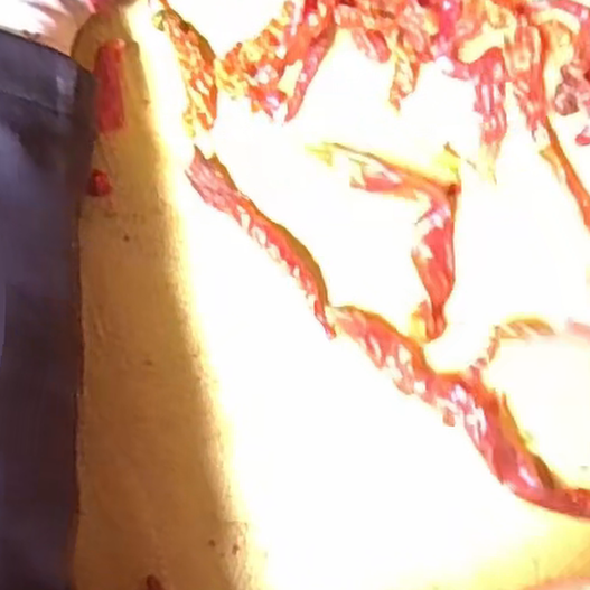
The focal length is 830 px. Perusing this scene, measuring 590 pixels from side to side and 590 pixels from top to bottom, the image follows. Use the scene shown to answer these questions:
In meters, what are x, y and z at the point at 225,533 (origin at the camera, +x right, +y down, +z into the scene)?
(-0.030, 0.102, 0.348)

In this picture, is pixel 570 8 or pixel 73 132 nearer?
pixel 73 132

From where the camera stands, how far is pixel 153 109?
349 mm

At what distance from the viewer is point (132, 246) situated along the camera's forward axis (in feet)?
1.13

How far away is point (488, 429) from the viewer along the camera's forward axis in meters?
0.34

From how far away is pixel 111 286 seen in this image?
0.34 m

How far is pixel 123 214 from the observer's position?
0.34 meters

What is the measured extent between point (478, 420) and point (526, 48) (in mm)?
145

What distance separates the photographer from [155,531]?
343 millimetres

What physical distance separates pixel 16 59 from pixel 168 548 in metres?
0.20

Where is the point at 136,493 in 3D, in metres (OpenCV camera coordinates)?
(-0.067, 0.084, 0.342)

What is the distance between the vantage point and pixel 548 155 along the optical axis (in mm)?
350

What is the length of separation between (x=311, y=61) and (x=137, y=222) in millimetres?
95

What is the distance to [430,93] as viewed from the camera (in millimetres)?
349

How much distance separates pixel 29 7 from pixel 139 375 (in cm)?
14.8

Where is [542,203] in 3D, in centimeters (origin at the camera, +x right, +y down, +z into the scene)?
(9.9, -3.6, 35.8)

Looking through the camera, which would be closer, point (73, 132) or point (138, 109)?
point (73, 132)

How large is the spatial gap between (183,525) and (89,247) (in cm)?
12.3

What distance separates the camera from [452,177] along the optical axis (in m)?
0.36

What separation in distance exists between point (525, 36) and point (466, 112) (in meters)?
0.03
